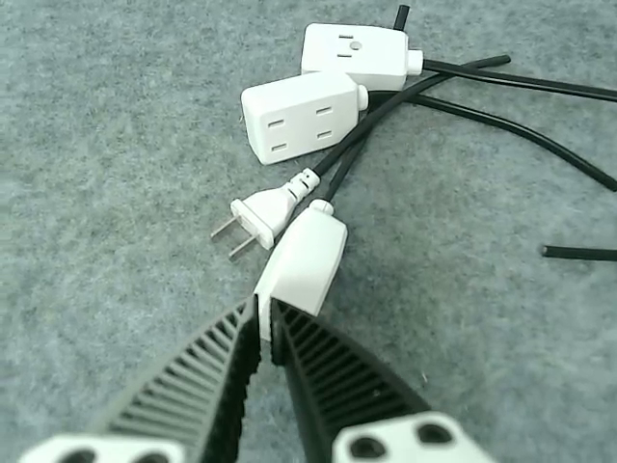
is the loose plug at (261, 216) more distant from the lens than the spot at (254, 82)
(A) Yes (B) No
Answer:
B
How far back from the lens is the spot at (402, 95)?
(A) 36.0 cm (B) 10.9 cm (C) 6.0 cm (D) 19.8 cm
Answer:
D
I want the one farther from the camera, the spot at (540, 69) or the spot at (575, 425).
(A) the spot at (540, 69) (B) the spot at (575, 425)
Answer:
A
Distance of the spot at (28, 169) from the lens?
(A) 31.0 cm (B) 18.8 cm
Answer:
B
